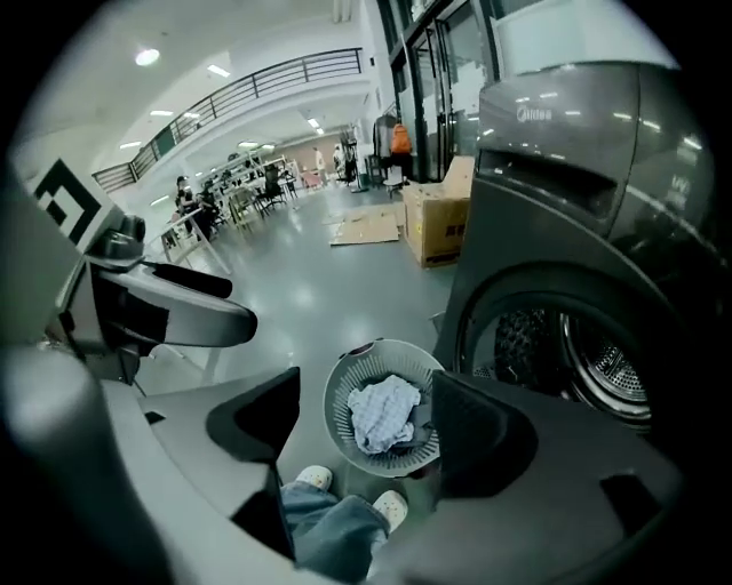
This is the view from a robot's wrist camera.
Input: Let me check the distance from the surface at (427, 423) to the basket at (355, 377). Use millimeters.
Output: Around 276 mm
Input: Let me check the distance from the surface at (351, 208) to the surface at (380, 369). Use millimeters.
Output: Around 2449 mm
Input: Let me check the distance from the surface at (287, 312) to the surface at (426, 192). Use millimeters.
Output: Around 1201 mm
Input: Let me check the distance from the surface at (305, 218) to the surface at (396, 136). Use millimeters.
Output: Around 1827 mm
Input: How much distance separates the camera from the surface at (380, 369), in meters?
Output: Around 0.587 m
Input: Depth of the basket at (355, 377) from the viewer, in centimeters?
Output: Around 54.5 cm
